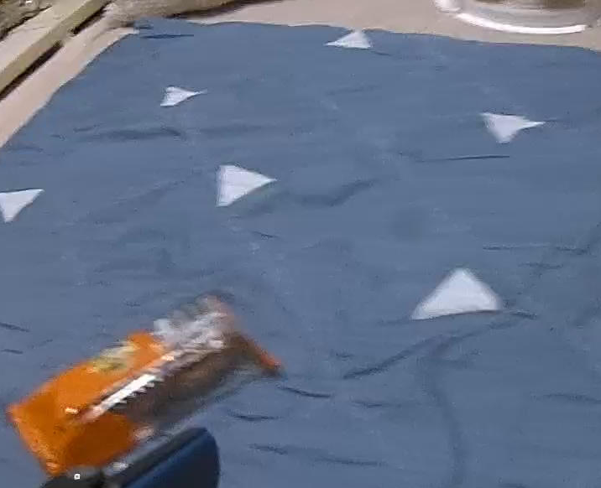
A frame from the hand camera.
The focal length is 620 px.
- For this photo, is the orange packet located at (138,392) or the surface at (312,293) closer to the camera? Reply in plain English.
- the orange packet located at (138,392)
- I need to know which of the surface at (415,193) and the surface at (435,444) is farther from the camera. Reply in plain English.
- The surface at (415,193) is the farther one.
- Between the surface at (435,444) and the orange packet located at (138,392), what's the distance? Reply in plain English.
- It comes to 5.5 inches.
- Find the distance between the surface at (404,54) and the camera. Reply in plain English.
- The surface at (404,54) sits about 20.0 inches away.
- Measure how far the surface at (259,429) and the surface at (312,293) are from each other. Reply in plain English.
- 3.4 inches
- How far away from the viewer does the surface at (308,403) sit? Reply in plain English.
- That's 11.6 inches.
